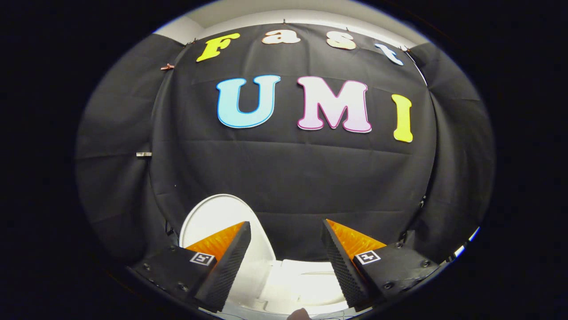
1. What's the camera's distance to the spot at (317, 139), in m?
I'd say 0.639 m.
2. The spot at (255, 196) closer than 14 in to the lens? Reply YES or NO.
NO
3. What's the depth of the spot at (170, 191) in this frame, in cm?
74.2 cm from the camera.
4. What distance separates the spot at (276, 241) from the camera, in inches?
Estimated at 29.6 in.
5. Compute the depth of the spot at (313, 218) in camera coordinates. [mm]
It's roughly 710 mm from the lens.
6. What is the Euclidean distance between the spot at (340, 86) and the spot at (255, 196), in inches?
Roughly 30.6 in.
